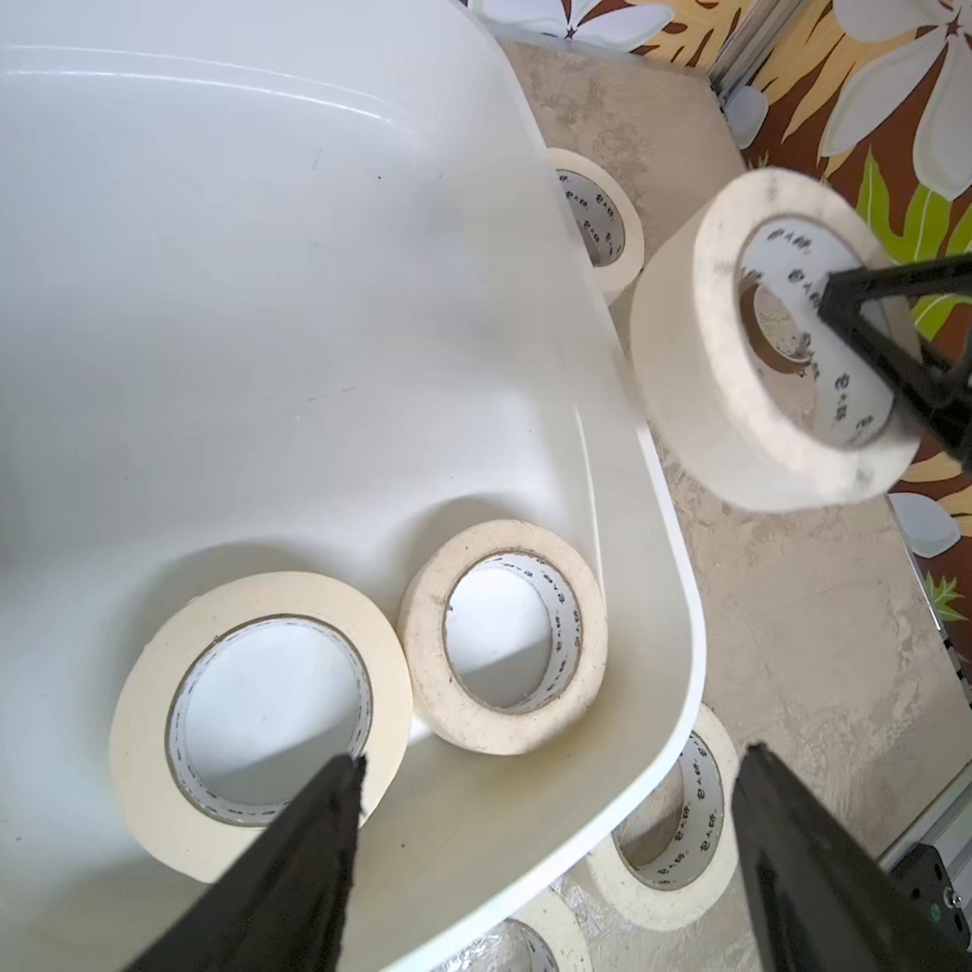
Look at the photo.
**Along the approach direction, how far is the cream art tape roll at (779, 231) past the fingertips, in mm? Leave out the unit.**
154

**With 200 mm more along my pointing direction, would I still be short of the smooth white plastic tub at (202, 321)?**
yep

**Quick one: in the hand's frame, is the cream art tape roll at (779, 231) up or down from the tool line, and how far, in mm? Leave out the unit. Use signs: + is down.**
-73

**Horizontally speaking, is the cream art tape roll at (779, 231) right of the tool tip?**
yep

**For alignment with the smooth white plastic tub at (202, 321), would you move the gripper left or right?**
left

